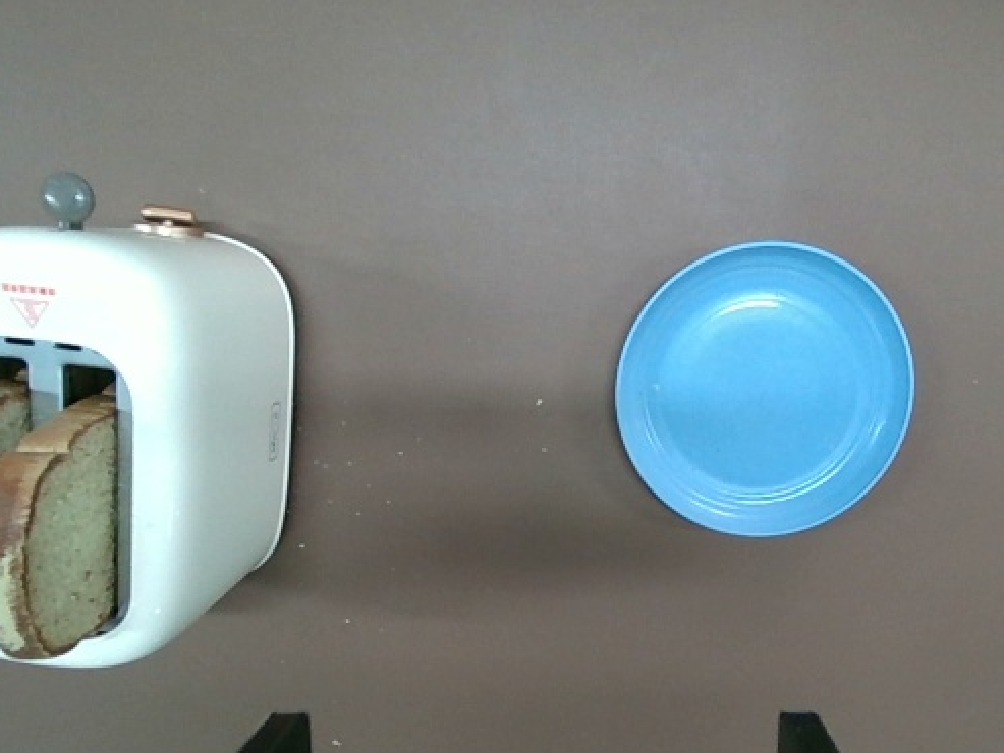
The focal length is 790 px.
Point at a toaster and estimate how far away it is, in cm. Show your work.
Position in the image: (163, 308)
Edges: (60, 175), (203, 610)
Size in the image = √((203 − 60)² + (610 − 175)²) = 458 px
Actual size ≈ 23.4 cm
Depth = focal length × actual size / size in the image = 790 × 23.4 / 458 = 40.4 cm
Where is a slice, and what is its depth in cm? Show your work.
Position in the image: (49, 491)
Edges: (47, 422), (47, 656)
Size in the image = 656 − 422 = 234 px
Actual size ≈ 10.3 cm
Depth = focal length × actual size / size in the image = 790 × 10.3 / 234 = 34.8 cm
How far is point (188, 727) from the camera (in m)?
0.587
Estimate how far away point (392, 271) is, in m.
0.523
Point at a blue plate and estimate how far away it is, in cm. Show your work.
Position in the image: (764, 369)
Edges: (658, 495), (870, 284)
Size in the image = √((870 − 658)² + (495 − 284)²) = 299 px
Actual size ≈ 19.7 cm
Depth = focal length × actual size / size in the image = 790 × 19.7 / 299 = 52.1 cm
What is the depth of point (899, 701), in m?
0.599
